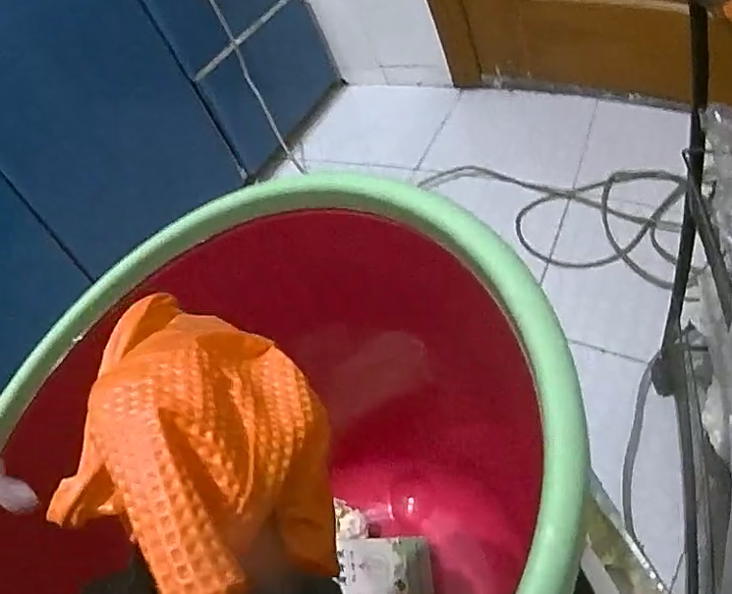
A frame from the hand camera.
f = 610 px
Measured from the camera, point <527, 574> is 132mm away.
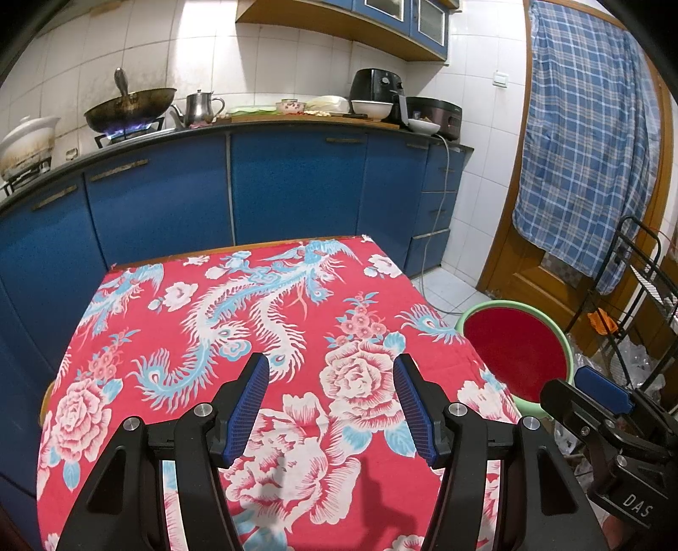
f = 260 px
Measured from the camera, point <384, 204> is 998mm away.
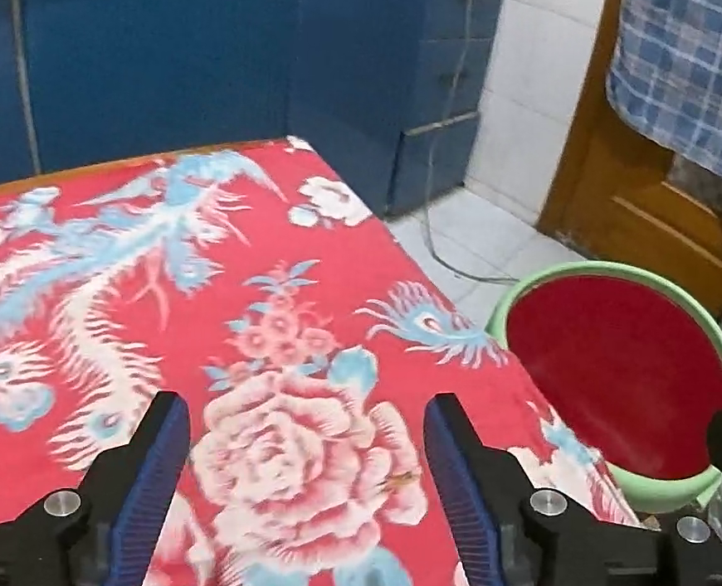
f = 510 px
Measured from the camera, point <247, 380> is 276mm away.
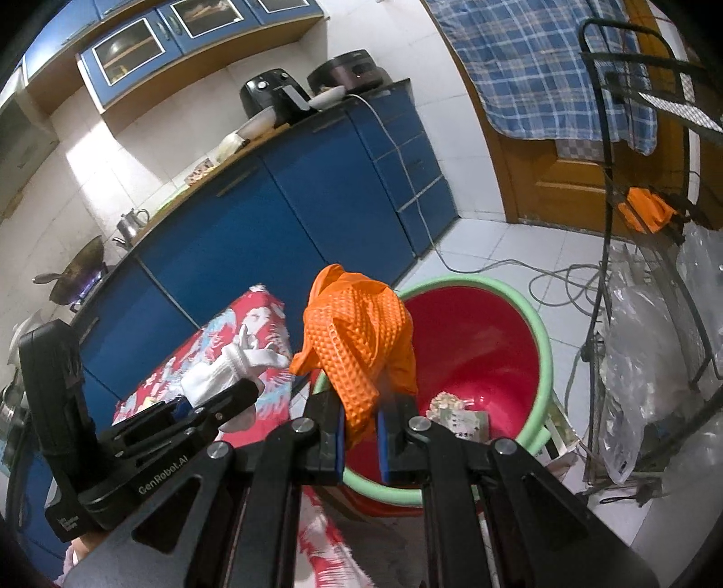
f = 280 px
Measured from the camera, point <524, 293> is 877mm away.
